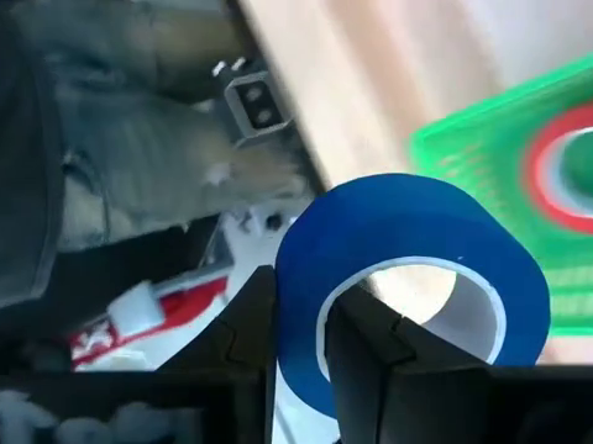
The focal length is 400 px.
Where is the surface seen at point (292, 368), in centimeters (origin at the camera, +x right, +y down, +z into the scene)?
(-0.1, 3.3, 9.0)

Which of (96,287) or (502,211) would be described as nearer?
(502,211)

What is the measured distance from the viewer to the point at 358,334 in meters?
0.073

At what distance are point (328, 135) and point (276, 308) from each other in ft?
0.809

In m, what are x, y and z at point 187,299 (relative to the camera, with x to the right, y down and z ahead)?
(-0.317, 0.223, 1.143)

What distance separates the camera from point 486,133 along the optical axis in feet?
0.668

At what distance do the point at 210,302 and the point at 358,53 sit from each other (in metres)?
1.056

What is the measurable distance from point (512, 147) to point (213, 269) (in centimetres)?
101.5

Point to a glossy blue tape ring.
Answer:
[414,290]

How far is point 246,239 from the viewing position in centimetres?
119.1

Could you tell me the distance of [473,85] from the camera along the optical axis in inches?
9.44

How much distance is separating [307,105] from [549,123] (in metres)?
0.168

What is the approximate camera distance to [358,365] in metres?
0.074

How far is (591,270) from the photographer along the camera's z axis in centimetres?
22.3

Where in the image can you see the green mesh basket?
(492, 136)

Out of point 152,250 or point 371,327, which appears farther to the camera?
point 152,250

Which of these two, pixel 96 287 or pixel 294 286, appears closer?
pixel 294 286

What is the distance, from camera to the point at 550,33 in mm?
209

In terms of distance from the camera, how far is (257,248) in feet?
3.921
